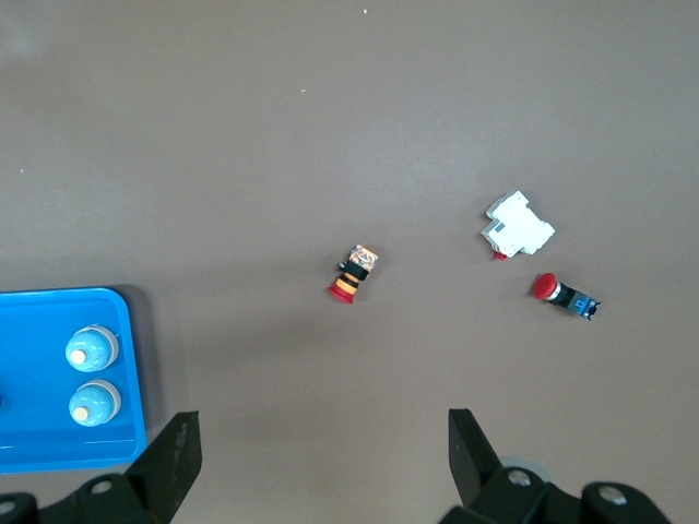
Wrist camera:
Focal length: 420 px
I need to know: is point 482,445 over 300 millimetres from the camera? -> no
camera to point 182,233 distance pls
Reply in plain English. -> Point 182,233 sits about 585 millimetres away.
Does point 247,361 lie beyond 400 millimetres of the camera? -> yes
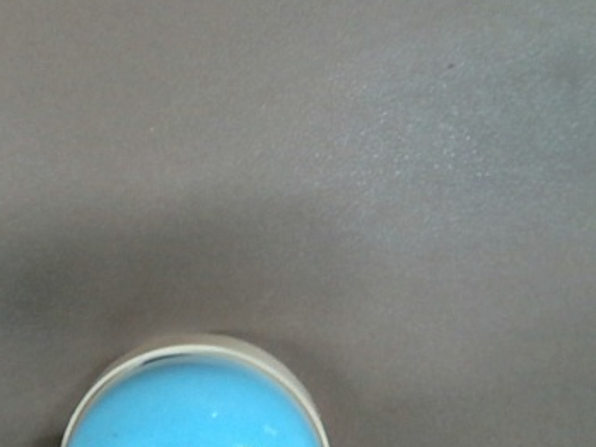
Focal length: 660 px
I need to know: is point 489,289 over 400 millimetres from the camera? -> no
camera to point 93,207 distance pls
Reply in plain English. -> Point 93,207 sits about 154 millimetres away.
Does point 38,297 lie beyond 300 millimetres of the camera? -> no
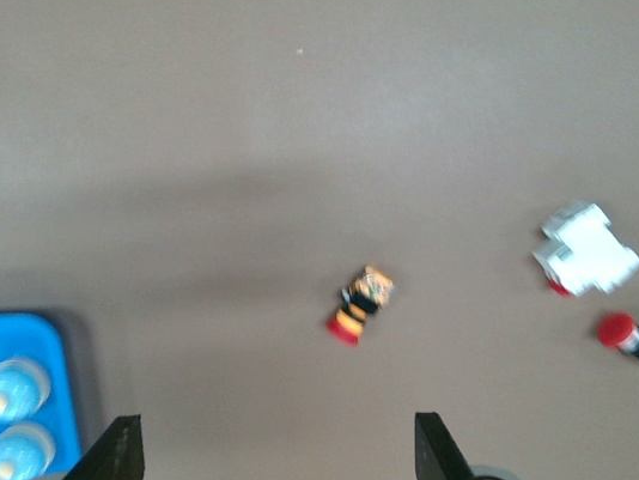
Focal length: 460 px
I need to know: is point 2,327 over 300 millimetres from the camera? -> yes
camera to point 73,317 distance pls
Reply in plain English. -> Point 73,317 sits about 491 millimetres away.
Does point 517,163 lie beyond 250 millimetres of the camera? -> yes
